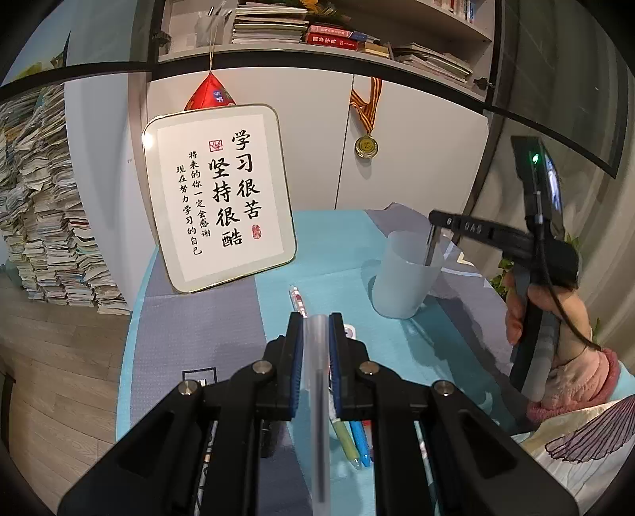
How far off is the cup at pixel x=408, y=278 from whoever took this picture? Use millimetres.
261 millimetres
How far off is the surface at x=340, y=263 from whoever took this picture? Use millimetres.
384 millimetres
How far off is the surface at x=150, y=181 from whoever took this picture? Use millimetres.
241 millimetres
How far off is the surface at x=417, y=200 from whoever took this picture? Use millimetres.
763 millimetres
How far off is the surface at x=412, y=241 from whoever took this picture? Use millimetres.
293 millimetres
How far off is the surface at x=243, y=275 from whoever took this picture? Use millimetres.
333 millimetres
